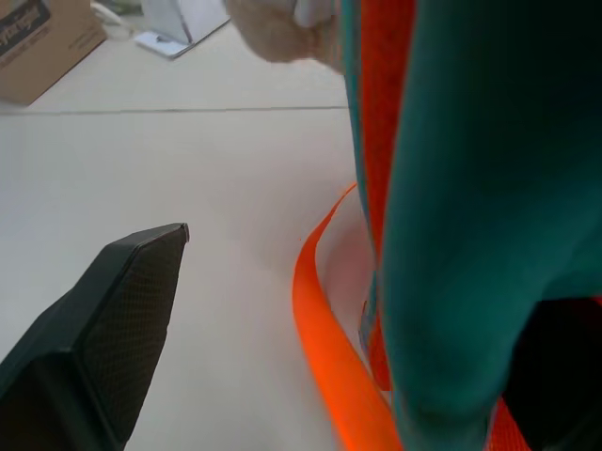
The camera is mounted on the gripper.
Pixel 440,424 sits 7 cm from the camera.
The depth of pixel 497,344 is 6 cm.
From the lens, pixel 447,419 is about 7 cm away.
